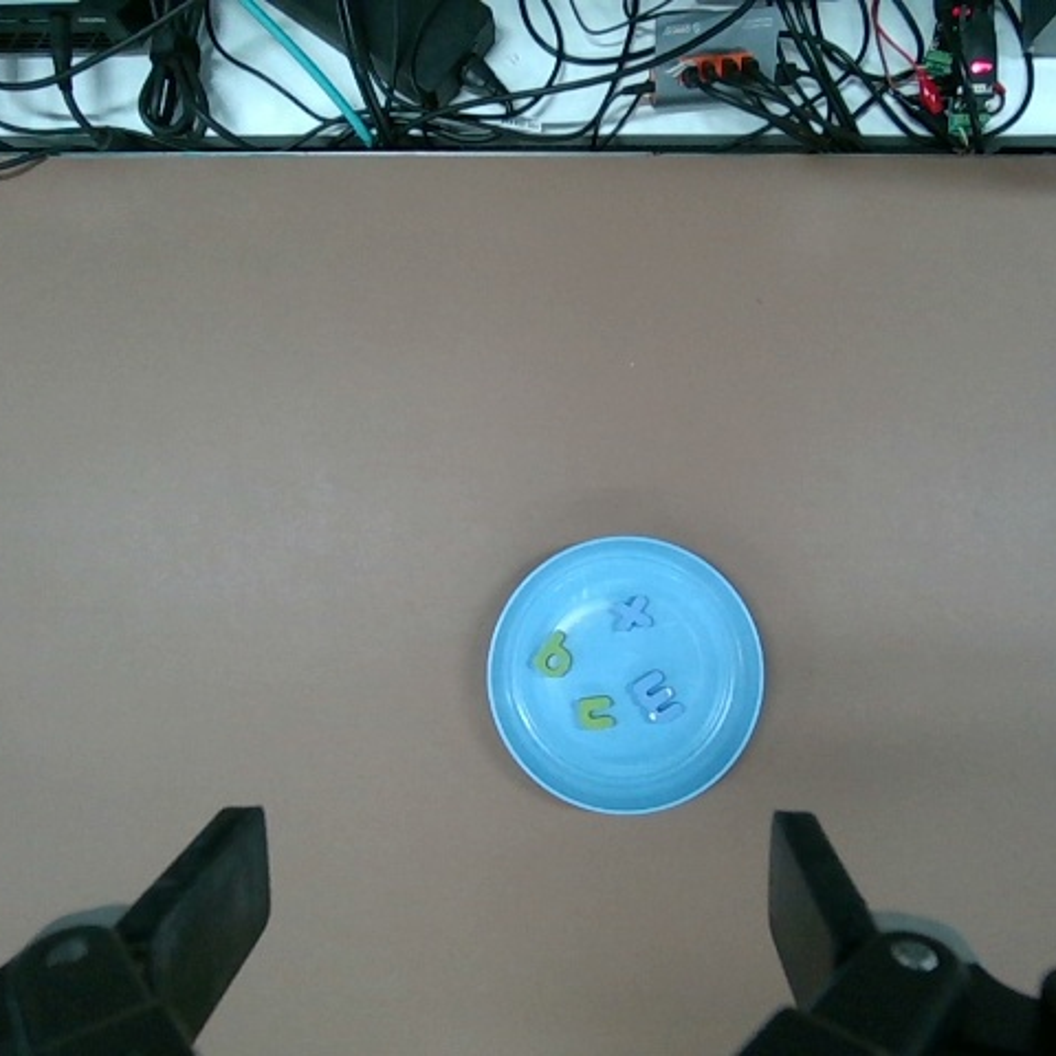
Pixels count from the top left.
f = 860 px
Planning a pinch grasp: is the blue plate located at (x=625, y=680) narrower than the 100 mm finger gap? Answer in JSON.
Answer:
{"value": false}
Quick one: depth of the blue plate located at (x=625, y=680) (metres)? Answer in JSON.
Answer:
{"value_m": 0.634}
